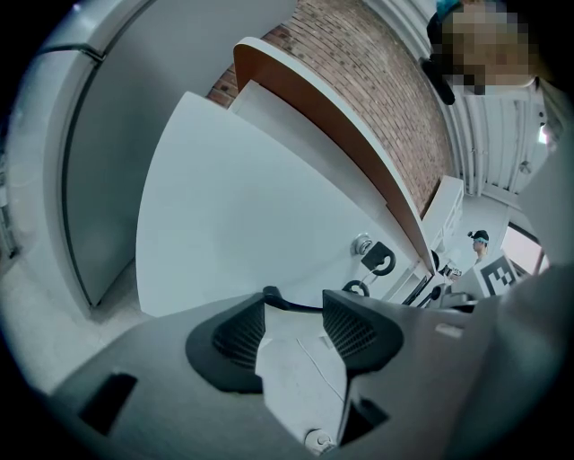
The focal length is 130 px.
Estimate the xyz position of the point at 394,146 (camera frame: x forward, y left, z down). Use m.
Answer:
(0.799, -0.764, -0.612)

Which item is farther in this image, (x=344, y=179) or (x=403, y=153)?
(x=403, y=153)

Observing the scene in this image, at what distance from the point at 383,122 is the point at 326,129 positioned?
998 mm

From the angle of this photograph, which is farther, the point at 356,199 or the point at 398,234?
the point at 398,234

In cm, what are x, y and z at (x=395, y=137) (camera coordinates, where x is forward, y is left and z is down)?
(76.9, -77.8, -68.7)

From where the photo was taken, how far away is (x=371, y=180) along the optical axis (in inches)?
8.30

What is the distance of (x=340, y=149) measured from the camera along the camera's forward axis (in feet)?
0.582

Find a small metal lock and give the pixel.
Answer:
[361,242]

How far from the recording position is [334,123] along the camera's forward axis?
0.131 meters

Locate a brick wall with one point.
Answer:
(377, 81)

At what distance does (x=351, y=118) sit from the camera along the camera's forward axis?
0.360ft

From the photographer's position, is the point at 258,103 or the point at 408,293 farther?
the point at 408,293

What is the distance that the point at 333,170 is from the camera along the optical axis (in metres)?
0.189

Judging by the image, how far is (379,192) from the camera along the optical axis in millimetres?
233

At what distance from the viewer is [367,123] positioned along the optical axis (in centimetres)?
67.7

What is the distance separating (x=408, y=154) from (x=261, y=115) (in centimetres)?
134.9

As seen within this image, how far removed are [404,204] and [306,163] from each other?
18.5 cm

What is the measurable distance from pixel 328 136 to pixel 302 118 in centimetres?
4.3

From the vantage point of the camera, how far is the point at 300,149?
165mm
